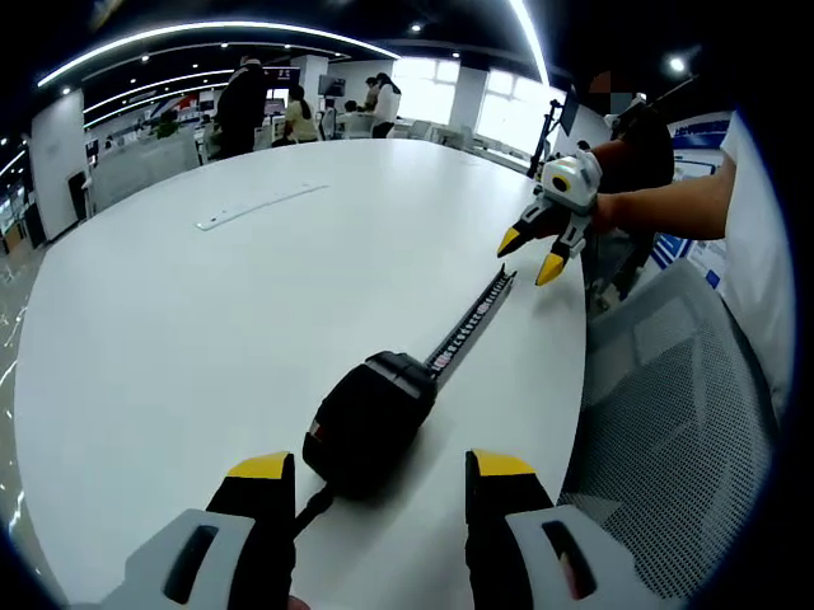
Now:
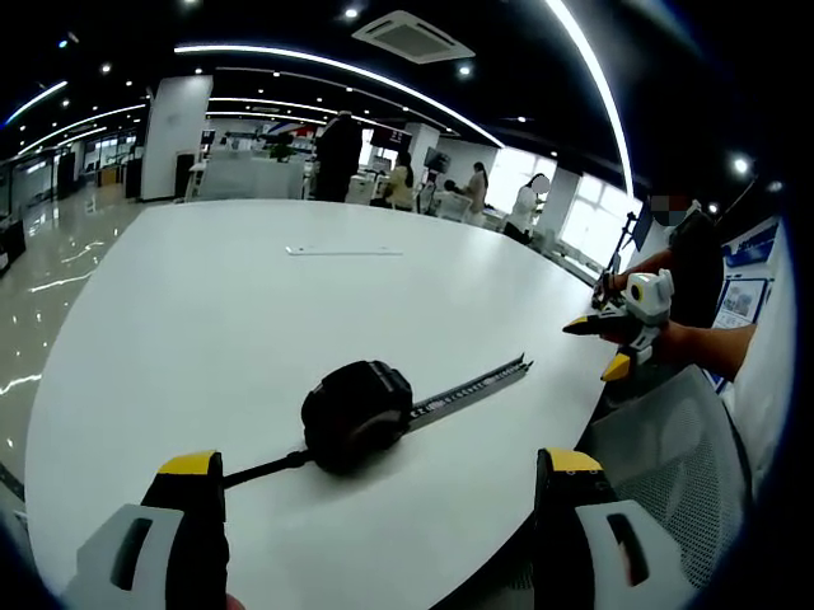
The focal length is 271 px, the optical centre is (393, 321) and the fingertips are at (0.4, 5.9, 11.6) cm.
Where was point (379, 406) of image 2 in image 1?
[403, 415]
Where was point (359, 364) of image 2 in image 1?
[358, 371]
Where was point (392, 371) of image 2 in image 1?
[403, 363]
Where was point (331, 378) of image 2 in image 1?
[328, 403]
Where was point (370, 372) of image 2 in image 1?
[379, 380]
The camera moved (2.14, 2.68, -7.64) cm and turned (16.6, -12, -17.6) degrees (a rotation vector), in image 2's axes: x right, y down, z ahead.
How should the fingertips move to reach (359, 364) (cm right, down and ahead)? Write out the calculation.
Match in image 1: (358, 371)
Lens distortion: small
Without the rotation = (358, 371) rotated by (-16.6, 12, 17.6) degrees = (386, 452)
Disparity in y = 452 − 364 = 88 px
Pixels from centre = 452 − 321 = 131 px
Depth = (focal length × move down − pixels from centre × move ahead) ÷ disparity = (271 × 2.68 − 131 × (-7.64)) ÷ 88 = (726.28 − (-1000.84)) ÷ 88 = 1727.12 ÷ 88 = 19.6 cm
Right of the camera = (x − centre x) × depth ÷ focal length = (359 − 393) × 19.6 ÷ 271 = -2.5 cm
Down from the camera = (y − centre y) × depth ÷ focal length = (364 − 321) × 19.6 ÷ 271 = 3.1 cm
From the fingertips = (right, down, depth) − fingertips = (-2.5, 3.1, 19.6) − (0.4, 5.9, 11.6) = (-2.9, -2.8, 8.0) cm
Would the fingertips close on that exact spot? no
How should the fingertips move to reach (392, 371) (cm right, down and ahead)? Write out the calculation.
Match in image 1: (403, 363)
Lens distortion: small
Without the rotation = (403, 363) rotated by (-16.6, 12, 17.6) degrees = (436, 462)
Disparity in y = 462 − 371 = 91 px
Pixels from centre = 462 − 321 = 141 px
Depth = (focal length × move down − pixels from centre × move ahead) ÷ disparity = (271 × 2.68 − 141 × (-7.64)) ÷ 91 = (726.28 − (-1077.24)) ÷ 91 = 1803.52 ÷ 91 = 19.8 cm
Right of the camera = (x − centre x) × depth ÷ focal length = (392 − 393) × 19.8 ÷ 271 = -0.1 cm
Down from the camera = (y − centre y) × depth ÷ focal length = (371 − 321) × 19.8 ÷ 271 = 3.7 cm
From the fingertips = (right, down, depth) − fingertips = (-0.1, 3.7, 19.8) − (0.4, 5.9, 11.6) = (-0.5, -2.2, 8.2) cm
Would the fingertips close on that exact spot? no
